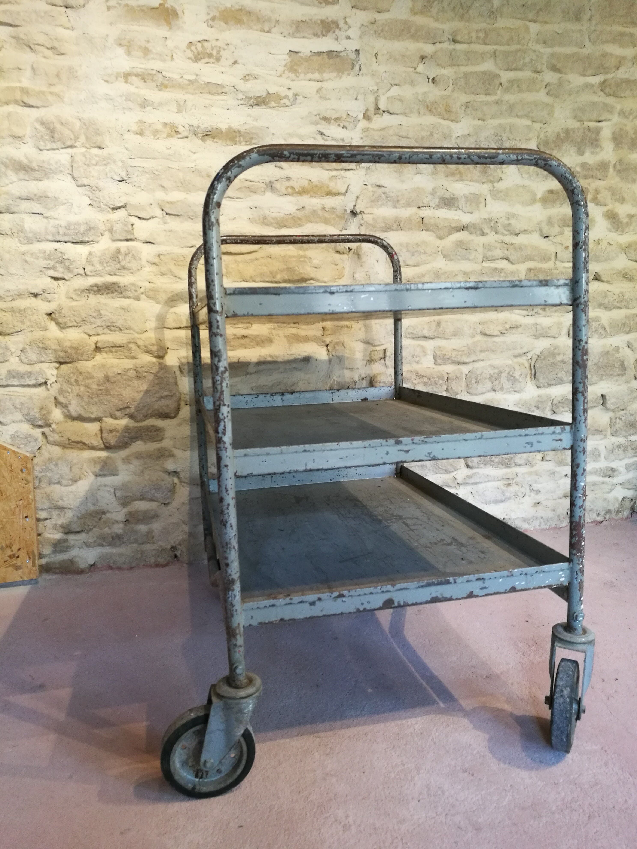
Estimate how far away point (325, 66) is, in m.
2.00
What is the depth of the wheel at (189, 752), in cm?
103.5
